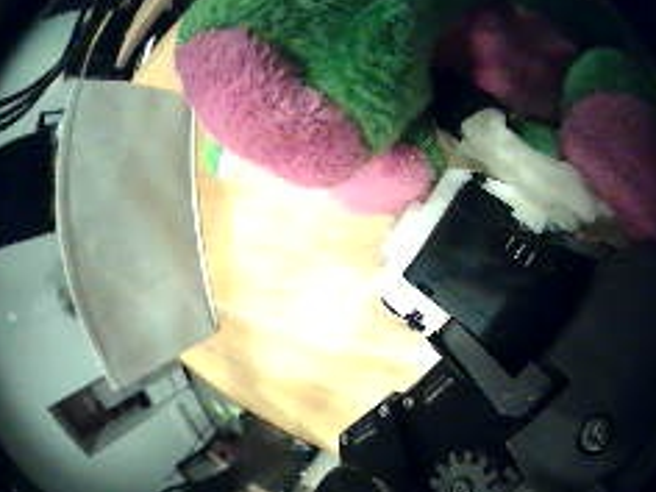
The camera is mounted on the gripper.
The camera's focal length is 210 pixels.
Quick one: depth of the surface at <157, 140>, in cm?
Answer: It's roughly 17.2cm from the lens.
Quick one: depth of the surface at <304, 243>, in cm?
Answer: It's roughly 17.1cm from the lens.
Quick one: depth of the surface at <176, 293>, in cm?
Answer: It's roughly 20.6cm from the lens.
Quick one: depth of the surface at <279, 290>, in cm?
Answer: It's roughly 19.4cm from the lens.
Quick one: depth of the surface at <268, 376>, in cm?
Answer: It's roughly 23.6cm from the lens.
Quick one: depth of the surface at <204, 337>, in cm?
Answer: It's roughly 23.8cm from the lens.
